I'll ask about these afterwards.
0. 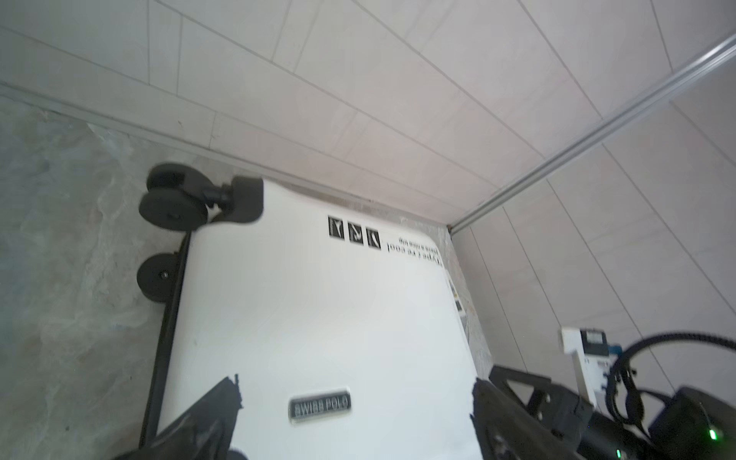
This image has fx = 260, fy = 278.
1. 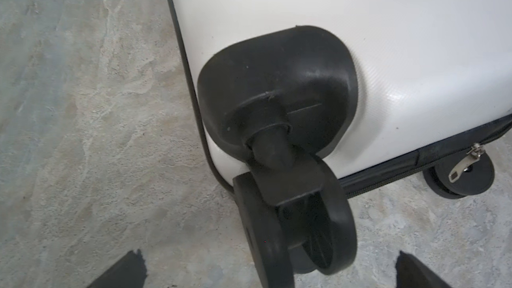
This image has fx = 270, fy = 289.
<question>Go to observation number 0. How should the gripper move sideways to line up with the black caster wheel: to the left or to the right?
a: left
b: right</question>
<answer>a</answer>
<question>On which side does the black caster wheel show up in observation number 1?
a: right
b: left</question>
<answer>a</answer>
